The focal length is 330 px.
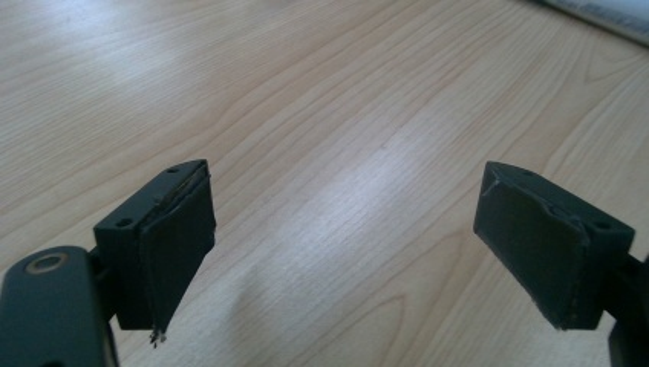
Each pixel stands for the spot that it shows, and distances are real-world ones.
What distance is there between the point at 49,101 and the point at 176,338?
0.488 feet

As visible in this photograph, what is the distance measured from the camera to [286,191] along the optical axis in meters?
0.152

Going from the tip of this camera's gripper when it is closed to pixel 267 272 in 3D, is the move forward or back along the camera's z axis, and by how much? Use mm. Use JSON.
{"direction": "forward", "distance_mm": 21}

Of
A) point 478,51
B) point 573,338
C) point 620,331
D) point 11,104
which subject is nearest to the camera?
point 620,331

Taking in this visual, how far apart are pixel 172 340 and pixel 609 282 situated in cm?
13.0

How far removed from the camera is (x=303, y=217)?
146mm

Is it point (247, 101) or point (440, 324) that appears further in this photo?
point (247, 101)

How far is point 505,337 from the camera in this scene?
122 mm

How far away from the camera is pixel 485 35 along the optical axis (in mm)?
220

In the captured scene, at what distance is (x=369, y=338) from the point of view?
12.1 centimetres

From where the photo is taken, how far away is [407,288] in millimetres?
131

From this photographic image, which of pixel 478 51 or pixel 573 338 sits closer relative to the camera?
pixel 573 338

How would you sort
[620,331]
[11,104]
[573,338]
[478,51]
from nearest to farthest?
[620,331]
[573,338]
[11,104]
[478,51]

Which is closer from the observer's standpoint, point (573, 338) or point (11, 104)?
point (573, 338)

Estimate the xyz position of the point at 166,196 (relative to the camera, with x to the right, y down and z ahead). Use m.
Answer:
(-0.037, 0.003, 0.078)

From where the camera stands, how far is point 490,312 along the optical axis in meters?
0.127

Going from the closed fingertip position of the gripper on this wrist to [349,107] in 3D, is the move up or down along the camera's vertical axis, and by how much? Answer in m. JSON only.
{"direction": "up", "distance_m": 0.043}

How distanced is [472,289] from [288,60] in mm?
157

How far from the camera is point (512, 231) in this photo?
0.280 feet

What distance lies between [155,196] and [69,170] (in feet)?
0.369

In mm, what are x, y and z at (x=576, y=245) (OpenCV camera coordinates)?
(51, 13, 67)

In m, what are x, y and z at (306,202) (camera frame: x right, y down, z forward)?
(-0.008, 0.008, 0.150)

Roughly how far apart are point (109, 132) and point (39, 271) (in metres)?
0.126

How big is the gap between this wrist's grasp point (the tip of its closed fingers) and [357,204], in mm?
40

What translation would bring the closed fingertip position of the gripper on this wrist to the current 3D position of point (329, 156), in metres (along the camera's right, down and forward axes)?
(-0.007, -0.015, 0.052)

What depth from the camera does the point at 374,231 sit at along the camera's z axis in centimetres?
14.3

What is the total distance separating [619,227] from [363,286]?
3.34 inches
